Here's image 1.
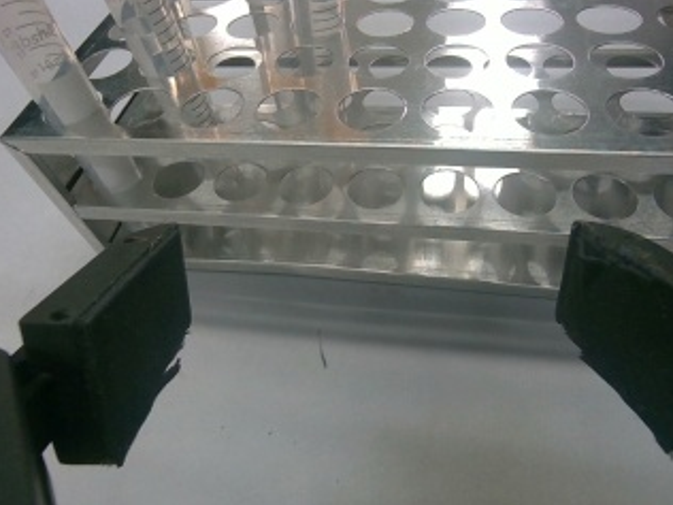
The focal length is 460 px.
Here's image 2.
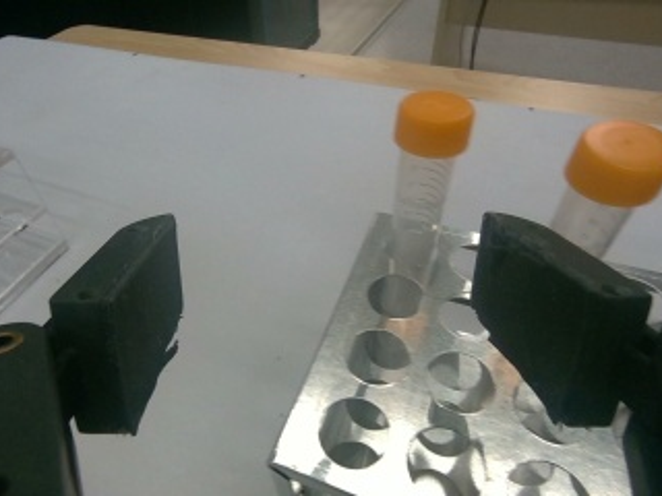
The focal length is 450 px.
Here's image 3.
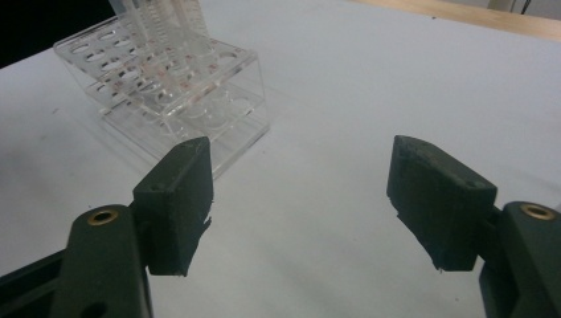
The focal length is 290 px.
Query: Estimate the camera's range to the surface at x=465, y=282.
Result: Around 157 mm.
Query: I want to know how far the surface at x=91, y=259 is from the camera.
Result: Roughly 56 mm from the viewpoint.
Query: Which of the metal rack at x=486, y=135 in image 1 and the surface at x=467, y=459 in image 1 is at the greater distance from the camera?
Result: The surface at x=467, y=459 in image 1, it's more distant.
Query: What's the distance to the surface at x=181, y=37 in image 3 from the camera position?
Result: Approximately 220 mm.
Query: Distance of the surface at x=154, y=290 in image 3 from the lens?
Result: It's roughly 170 mm from the lens.
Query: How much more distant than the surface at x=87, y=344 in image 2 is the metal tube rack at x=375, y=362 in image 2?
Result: Approximately 66 mm.
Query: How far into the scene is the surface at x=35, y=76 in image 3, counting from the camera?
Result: It's 348 mm away.
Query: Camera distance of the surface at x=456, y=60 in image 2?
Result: Looks like 1527 mm.
